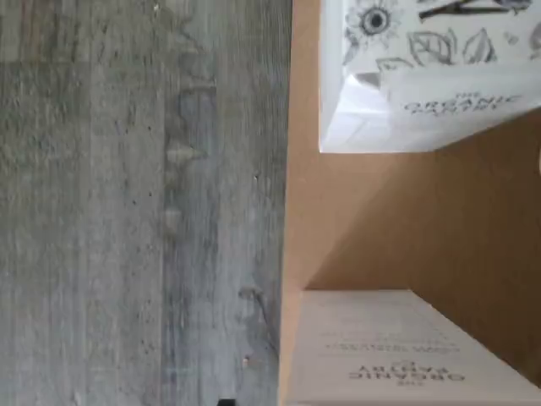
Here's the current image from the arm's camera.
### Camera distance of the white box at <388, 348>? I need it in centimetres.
16.7 cm

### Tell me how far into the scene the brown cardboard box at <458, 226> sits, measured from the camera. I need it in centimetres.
29.7 cm

